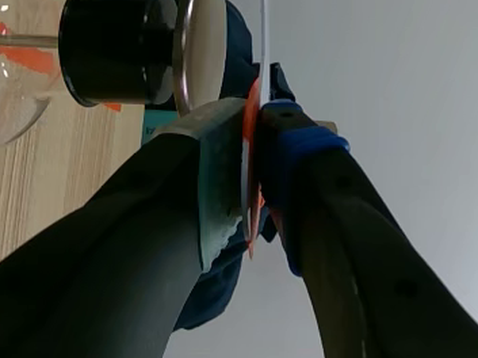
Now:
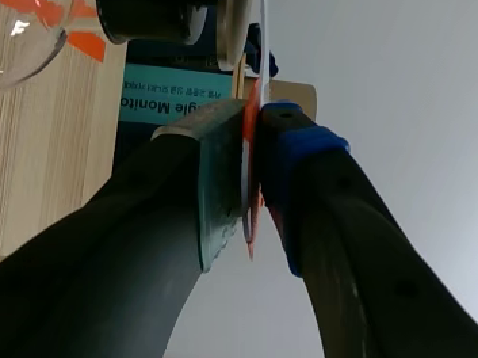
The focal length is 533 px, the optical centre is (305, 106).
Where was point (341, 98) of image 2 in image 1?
[366, 132]
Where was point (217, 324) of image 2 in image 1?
out of view
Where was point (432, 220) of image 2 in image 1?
[469, 252]
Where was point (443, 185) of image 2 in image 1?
[477, 215]
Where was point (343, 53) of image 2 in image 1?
[364, 87]
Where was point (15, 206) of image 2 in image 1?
hidden
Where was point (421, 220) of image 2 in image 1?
[457, 252]
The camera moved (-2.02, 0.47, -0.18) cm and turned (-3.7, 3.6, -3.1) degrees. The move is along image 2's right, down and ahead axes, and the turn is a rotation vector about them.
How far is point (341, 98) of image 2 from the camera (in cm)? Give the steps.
Match in image 1: (366, 132)
Lens distortion: small
Without the rotation = (366, 132) rotated by (3.7, -3.6, 3.1) degrees = (332, 100)
Shift in x = 332 − 341 = -9 px, too small to triangulate
Depth ≈ 115.2 cm
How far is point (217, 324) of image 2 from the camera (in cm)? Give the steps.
Match in image 1: out of view, so can't triangulate
Depth ≈ 176.2 cm
